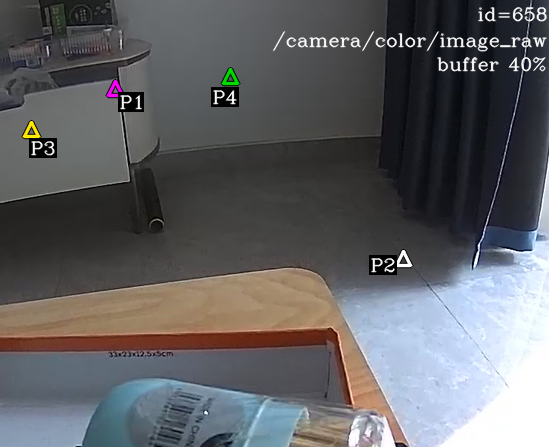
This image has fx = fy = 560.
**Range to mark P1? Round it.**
108 cm

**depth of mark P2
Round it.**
124 cm

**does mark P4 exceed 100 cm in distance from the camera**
yes

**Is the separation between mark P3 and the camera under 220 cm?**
yes

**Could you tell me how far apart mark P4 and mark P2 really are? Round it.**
72 cm

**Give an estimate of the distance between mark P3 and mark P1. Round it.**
19 cm

